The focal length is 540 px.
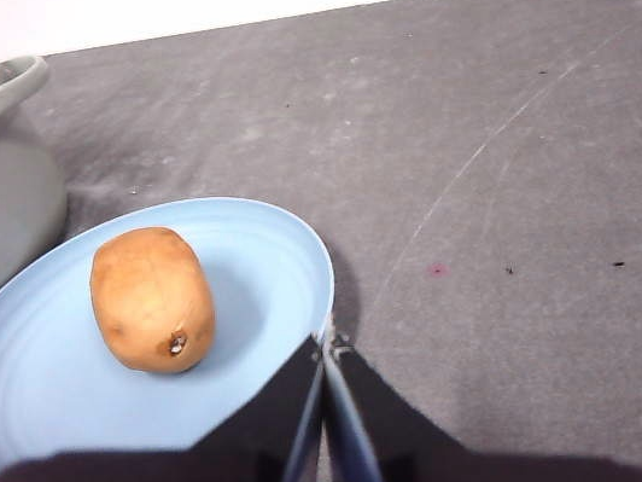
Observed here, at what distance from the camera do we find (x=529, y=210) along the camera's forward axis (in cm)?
32.5

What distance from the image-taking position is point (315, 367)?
10.8 centimetres

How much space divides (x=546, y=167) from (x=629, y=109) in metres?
0.09

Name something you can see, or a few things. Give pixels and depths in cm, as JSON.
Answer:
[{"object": "light-blue shallow plate", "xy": [269, 267], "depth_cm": 32.1}, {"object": "dark grey tabletop", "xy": [509, 134], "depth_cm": 39.6}]

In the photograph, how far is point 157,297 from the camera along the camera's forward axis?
0.24 m

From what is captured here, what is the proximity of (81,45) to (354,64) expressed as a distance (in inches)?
18.99

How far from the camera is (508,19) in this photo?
574 millimetres

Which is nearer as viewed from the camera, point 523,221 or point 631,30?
point 523,221

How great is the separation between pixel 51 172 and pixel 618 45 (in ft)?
1.54

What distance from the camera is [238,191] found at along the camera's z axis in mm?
410

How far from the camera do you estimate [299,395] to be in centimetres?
9.6

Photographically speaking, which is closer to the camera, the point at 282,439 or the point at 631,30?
the point at 282,439

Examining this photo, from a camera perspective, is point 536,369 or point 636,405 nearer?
point 636,405

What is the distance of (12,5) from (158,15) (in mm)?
220

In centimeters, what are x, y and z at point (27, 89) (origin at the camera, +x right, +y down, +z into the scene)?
(-16.6, -8.5, 31.0)

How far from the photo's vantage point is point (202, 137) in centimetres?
49.5

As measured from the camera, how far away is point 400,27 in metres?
0.62

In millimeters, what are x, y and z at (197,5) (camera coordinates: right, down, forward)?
(-172, -328, 762)
